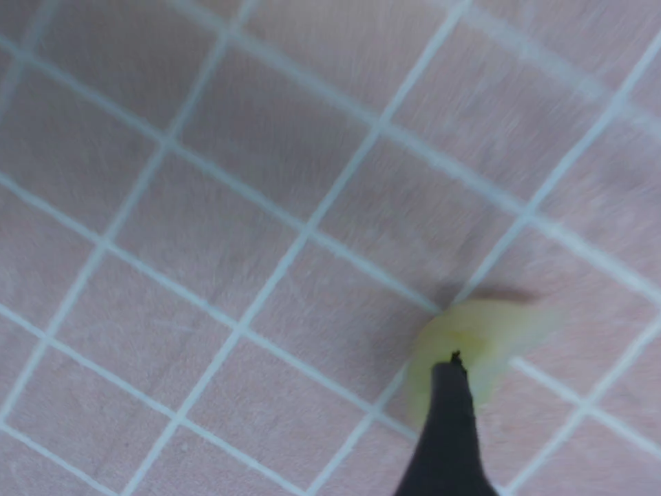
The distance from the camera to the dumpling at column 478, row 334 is 0.184 metres.
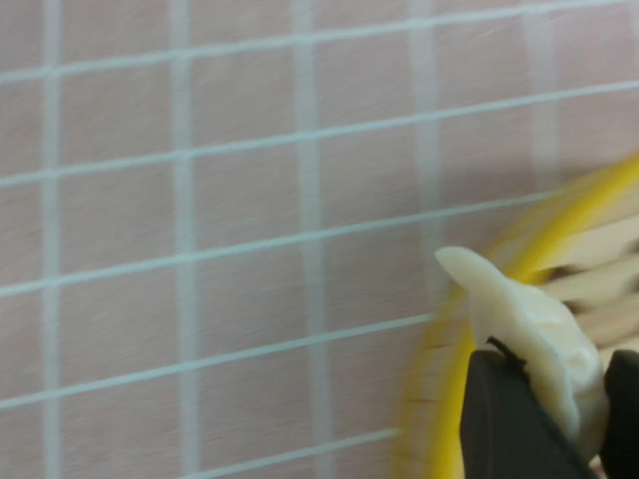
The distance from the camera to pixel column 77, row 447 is 0.225 metres.
